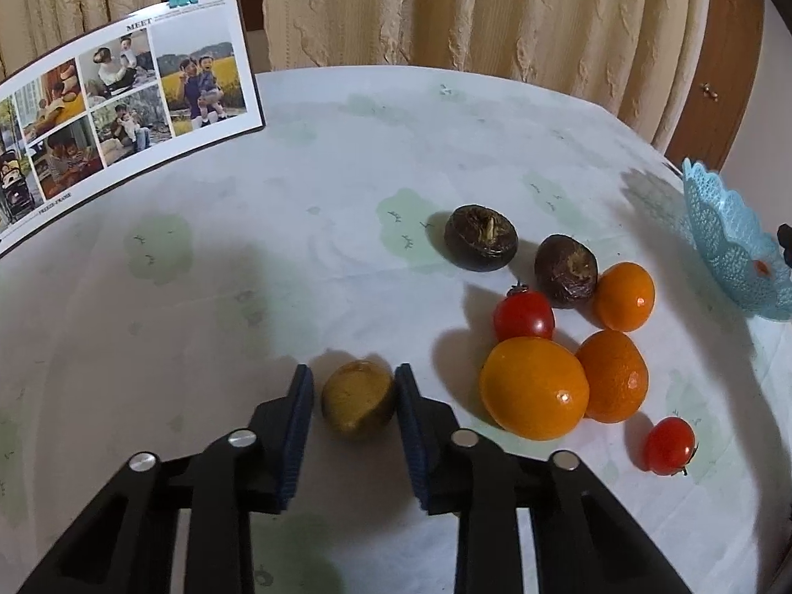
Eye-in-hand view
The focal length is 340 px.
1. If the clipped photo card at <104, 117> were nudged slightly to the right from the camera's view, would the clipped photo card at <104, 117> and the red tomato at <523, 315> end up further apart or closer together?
closer together
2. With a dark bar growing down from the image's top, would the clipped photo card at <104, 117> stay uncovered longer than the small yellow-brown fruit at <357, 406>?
no
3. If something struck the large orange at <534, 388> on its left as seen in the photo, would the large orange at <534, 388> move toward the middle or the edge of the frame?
the edge
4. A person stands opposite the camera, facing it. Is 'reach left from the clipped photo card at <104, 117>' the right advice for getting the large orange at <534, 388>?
yes
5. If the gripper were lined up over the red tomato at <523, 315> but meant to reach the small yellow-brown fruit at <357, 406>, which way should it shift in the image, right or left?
left
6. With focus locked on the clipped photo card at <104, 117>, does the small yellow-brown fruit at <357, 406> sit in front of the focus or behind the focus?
in front of the focus
